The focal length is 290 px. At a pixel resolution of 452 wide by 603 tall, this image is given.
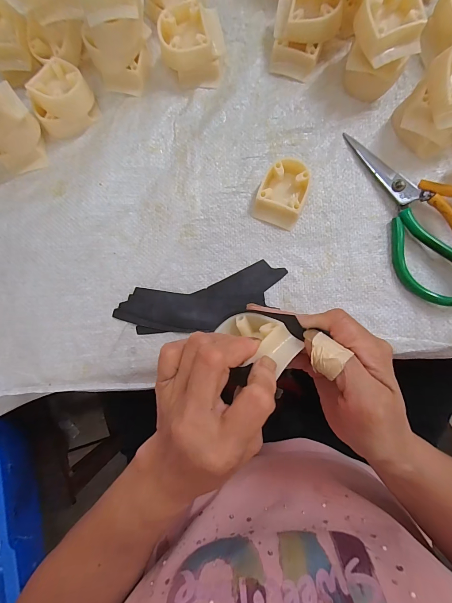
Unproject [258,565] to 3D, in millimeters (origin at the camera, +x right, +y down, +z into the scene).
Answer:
(21, 173, 190)

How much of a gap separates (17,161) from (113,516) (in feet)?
1.164

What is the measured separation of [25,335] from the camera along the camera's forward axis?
291mm

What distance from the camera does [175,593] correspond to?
0.594 ft

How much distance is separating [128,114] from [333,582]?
433 millimetres

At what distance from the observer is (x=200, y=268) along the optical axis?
0.296 m

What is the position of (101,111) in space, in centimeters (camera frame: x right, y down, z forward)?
(-13.7, -20.9, 31.9)

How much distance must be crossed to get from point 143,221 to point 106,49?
0.539 ft

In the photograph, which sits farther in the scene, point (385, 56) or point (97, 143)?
point (97, 143)

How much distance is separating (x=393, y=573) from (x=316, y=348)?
0.478 ft

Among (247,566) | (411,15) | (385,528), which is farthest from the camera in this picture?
(411,15)

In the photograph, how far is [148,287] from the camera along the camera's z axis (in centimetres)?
29.5

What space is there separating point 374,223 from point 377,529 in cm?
25.9

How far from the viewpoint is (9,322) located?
0.288 metres

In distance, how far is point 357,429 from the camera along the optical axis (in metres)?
0.171

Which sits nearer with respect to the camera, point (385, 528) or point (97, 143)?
point (385, 528)

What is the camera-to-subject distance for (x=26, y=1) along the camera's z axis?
266 millimetres

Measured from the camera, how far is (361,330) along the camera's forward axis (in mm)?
185

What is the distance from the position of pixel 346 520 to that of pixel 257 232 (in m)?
0.257

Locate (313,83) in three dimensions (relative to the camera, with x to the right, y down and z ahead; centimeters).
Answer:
(9.2, -22.8, 30.4)

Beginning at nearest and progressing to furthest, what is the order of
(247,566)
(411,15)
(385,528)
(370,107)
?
(247,566), (385,528), (411,15), (370,107)

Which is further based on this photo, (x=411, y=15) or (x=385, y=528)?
(x=411, y=15)

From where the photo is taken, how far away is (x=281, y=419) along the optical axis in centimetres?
38.6
